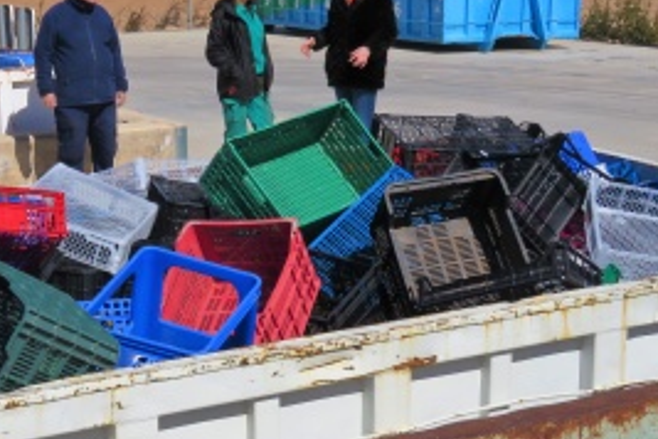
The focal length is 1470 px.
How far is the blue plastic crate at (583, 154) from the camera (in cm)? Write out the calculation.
Edge pixels: (578, 129), (603, 173)
Physical size ≈ 25.7 cm
Size in the image = √((603 - 578)² + (173 - 129)²) = 51 px
Depth = focal length · physical size / size in the image = 1470 · 25.7 / 51 = 740.8 cm
